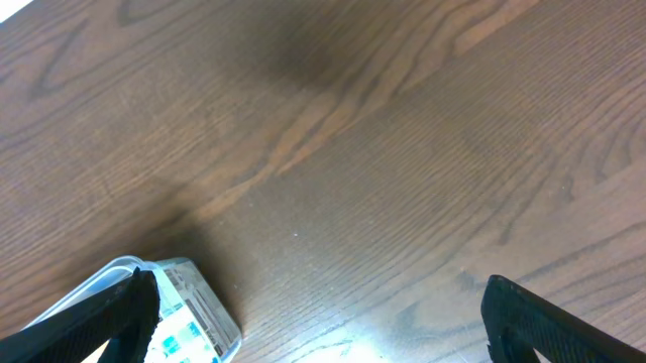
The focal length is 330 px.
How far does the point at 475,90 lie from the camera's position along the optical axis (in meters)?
0.329

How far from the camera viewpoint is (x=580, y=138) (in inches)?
12.35

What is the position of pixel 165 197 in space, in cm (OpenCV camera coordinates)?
(-16.8, 1.8, 35.4)

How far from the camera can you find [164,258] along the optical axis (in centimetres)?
34.9

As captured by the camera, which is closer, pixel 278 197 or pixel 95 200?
pixel 278 197

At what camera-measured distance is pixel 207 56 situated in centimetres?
36.3

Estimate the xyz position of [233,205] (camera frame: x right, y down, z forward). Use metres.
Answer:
(-0.091, 0.026, 0.345)

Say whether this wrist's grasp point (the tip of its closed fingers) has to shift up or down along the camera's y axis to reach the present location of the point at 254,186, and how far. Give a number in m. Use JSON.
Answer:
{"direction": "up", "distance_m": 0.029}

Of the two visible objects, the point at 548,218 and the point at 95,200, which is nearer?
the point at 548,218

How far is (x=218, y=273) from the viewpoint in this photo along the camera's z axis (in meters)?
0.340

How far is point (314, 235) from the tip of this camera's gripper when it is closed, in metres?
0.239

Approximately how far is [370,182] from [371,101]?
0.275 ft

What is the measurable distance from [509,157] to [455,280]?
13.1 cm

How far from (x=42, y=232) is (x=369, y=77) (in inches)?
15.81

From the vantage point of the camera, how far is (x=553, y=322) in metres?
0.068

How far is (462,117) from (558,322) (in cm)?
29.1

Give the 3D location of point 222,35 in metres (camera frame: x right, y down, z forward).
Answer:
(-0.109, -0.161, 0.364)

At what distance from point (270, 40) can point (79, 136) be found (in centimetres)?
24.4

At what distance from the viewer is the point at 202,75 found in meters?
0.362

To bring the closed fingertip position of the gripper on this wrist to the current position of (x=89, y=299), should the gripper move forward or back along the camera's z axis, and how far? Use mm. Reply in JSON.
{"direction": "back", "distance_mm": 22}

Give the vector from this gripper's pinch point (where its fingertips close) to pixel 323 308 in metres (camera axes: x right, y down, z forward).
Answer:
(0.004, 0.093, 0.231)

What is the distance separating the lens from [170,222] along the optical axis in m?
0.351

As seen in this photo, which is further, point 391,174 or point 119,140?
point 119,140

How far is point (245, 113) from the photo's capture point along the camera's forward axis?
0.353 meters

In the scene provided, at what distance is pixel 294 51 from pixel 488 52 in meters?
0.200
